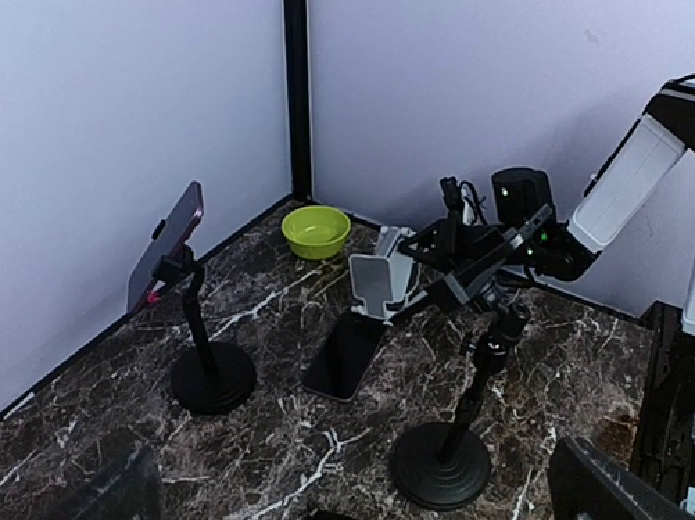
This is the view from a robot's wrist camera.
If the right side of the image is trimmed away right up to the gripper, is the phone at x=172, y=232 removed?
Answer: no
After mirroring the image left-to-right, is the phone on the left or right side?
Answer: right
